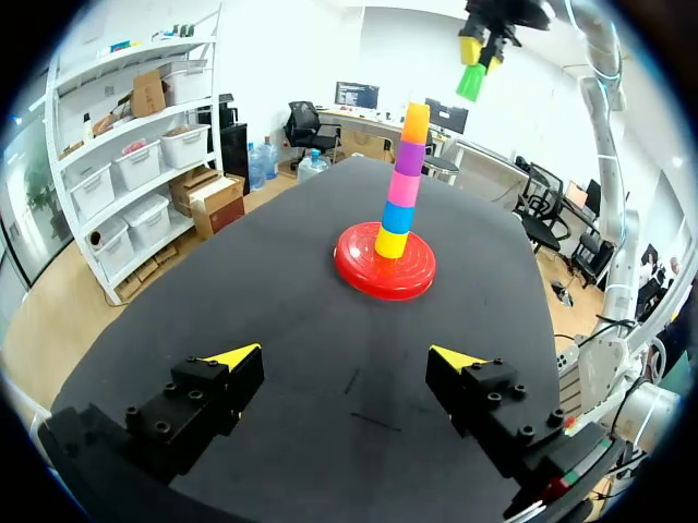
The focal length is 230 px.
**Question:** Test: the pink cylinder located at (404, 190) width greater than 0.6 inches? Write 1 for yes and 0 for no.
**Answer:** 1

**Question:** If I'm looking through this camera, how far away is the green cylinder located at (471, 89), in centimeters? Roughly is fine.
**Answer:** Maybe 174 centimeters.

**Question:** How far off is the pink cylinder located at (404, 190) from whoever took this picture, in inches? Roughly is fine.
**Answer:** It's roughly 12 inches from the lens.

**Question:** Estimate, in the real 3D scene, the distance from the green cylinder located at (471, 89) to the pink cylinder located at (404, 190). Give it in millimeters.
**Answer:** That's roughly 2621 millimeters.

